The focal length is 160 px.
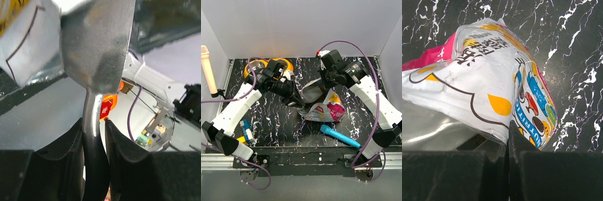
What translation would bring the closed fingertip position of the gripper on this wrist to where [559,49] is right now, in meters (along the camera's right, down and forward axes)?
(0.140, -0.151, 0.262)

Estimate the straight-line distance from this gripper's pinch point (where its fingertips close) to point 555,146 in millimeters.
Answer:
353

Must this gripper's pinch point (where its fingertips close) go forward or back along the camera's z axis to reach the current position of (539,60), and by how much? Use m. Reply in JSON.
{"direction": "forward", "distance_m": 0.266}

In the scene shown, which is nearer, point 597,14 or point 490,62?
point 490,62

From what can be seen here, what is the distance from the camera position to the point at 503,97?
129 mm

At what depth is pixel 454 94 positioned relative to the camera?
119mm

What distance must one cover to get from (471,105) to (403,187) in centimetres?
8.8

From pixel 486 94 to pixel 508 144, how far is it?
4.7 cm

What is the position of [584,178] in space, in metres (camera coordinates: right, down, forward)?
(0.015, 0.014, 0.029)

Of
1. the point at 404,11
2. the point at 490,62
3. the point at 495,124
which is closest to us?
the point at 495,124

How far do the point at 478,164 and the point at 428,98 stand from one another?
9.5 cm

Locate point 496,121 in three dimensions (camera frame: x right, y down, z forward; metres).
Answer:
(-0.004, 0.015, 0.115)

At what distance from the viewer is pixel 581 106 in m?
0.435

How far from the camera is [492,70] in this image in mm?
142

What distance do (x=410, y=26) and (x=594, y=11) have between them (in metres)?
0.452

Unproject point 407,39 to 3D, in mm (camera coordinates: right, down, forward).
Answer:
(-231, -147, 406)

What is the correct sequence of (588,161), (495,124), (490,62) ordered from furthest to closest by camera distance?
(490,62)
(495,124)
(588,161)

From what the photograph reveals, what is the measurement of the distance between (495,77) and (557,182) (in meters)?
0.115

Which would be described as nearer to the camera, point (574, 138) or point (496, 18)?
point (496, 18)

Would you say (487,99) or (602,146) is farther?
(602,146)

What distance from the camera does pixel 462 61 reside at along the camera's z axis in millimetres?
140

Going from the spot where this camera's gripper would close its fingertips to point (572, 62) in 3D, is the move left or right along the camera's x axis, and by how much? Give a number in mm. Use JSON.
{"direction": "right", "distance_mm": 176}

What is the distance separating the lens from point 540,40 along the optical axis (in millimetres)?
407

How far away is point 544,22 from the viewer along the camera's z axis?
0.400m

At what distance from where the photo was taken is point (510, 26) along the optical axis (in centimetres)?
40.1

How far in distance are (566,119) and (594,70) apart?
0.149m

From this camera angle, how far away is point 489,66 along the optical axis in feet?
0.471
